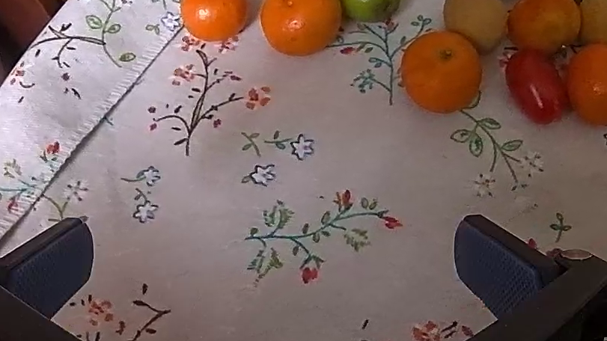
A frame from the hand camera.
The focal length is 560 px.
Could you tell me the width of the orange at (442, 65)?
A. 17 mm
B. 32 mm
B
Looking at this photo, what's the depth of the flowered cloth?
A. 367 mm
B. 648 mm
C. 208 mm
C
